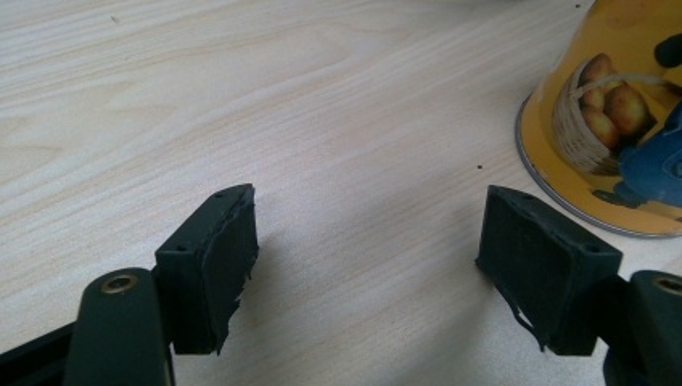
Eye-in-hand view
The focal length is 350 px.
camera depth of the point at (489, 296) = 10.2 centimetres
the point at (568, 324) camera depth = 6.5 centimetres
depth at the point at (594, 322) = 6.4 centimetres
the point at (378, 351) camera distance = 9.4 centimetres
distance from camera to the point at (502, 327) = 9.7 centimetres
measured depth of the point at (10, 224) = 11.2 centimetres
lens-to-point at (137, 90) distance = 14.1 centimetres
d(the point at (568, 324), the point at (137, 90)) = 16.1 centimetres
